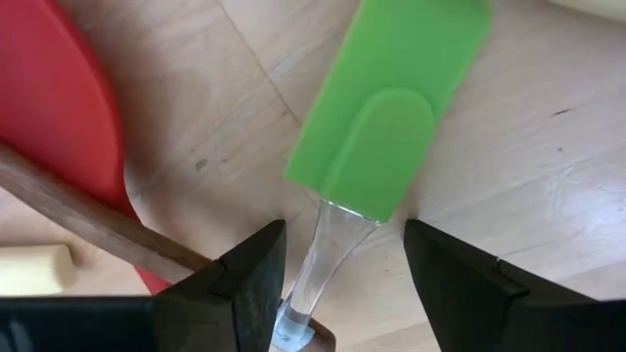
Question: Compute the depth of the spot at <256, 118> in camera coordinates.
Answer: approximately 9.0 centimeters

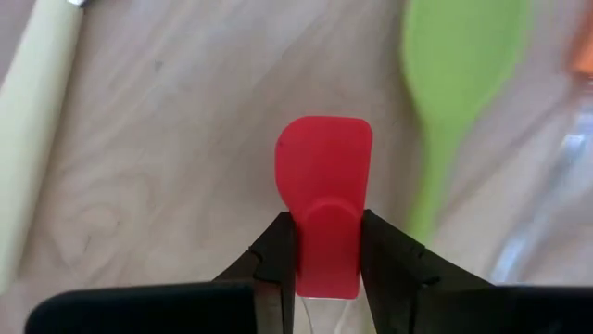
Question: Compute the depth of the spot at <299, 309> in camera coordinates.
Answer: approximately 14.0 centimeters

